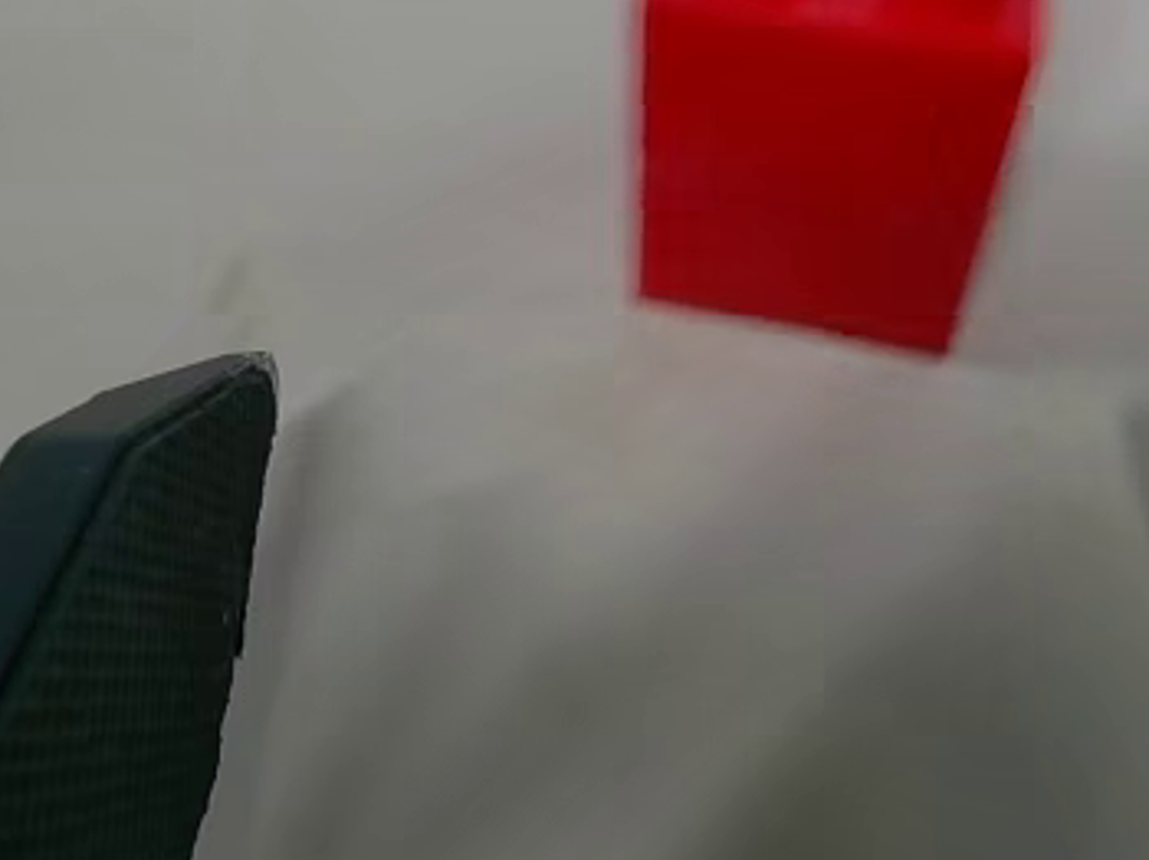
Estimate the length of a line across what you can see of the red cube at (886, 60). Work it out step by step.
Actual span: about 2.9 cm
Edges: (643, 14), (1027, 87)
Span in the image = sqrt((1027 - 643)^2 + (87 - 14)^2) = 391 px
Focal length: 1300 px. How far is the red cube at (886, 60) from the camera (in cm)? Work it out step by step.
Distance from the camera = focal length * actual span / span in the image = 1300 * 2.9 / 391 = 9.6 cm
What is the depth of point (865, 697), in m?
0.097
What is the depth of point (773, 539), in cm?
10.6
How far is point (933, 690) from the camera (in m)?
0.096
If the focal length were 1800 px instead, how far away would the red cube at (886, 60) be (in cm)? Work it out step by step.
Distance from the camera = focal length * actual span / span in the image = 1800 * 2.9 / 391 = 13.4 cm
